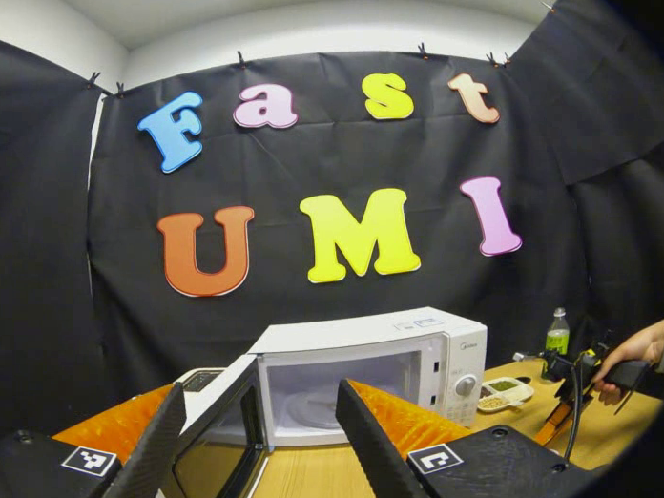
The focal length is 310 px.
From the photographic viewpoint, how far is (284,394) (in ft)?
1.450

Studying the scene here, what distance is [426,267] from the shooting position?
87.6 cm

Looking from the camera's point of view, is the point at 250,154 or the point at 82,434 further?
the point at 250,154

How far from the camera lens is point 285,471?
36.6 cm

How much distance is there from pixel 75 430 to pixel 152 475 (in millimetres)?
34

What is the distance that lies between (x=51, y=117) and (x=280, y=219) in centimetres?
89.9

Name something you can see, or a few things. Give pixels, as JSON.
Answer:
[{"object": "open microwave", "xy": [372, 365]}]

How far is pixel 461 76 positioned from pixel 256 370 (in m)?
1.378

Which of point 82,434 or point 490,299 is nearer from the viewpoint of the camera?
point 82,434

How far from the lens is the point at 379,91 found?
0.983 meters

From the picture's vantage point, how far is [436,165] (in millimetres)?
944

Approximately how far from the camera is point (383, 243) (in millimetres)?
892

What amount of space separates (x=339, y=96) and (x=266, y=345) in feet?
3.097

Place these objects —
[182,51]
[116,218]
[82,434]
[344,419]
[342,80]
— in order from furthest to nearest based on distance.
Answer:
1. [182,51]
2. [342,80]
3. [116,218]
4. [344,419]
5. [82,434]

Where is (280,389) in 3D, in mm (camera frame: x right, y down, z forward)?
(-74, 257, 438)

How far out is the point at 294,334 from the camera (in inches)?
21.83

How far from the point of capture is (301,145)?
0.928 m

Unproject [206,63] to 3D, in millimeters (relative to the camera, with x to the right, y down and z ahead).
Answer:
(-492, -937, 1021)
